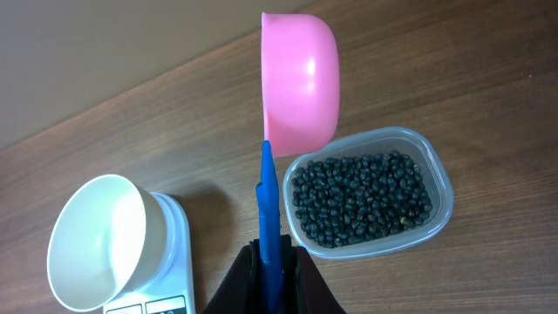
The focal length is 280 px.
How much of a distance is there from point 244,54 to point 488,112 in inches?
14.78

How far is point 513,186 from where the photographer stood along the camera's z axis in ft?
0.986

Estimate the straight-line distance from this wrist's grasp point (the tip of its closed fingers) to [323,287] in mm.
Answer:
31

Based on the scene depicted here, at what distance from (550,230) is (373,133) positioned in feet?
0.647

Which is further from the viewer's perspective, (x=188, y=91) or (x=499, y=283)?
(x=188, y=91)

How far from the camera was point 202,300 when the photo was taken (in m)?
0.386

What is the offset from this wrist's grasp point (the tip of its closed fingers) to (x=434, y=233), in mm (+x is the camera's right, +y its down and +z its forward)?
(144, 35, 160)

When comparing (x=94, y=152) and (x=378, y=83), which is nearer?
(x=378, y=83)

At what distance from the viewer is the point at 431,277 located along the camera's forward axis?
30.2cm

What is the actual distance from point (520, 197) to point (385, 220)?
0.146 metres

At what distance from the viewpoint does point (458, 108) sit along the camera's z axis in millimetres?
345

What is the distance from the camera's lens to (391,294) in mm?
310

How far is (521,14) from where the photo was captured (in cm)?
35.3

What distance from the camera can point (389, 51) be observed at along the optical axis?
403 millimetres

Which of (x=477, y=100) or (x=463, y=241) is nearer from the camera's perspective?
(x=463, y=241)

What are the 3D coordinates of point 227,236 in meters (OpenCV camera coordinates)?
(-0.070, 0.114, 0.403)

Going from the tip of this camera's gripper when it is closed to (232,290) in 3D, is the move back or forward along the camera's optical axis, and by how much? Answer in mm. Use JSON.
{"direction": "back", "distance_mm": 31}

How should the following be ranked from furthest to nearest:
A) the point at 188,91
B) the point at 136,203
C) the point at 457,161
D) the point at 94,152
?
the point at 94,152, the point at 188,91, the point at 136,203, the point at 457,161

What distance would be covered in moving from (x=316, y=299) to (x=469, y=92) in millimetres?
384

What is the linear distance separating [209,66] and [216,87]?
0.173 feet

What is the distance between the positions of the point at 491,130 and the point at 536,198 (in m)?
0.084

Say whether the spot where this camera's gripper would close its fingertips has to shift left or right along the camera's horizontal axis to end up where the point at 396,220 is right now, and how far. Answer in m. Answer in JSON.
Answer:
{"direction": "right", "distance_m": 0.125}

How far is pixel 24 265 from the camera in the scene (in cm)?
53.6

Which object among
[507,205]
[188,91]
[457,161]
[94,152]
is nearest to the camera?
[507,205]

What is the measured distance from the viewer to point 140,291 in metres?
0.396

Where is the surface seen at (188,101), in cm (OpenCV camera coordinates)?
(-15.9, -10.0, 51.5)

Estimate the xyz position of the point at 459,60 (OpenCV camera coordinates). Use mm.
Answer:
(238, -124, 363)
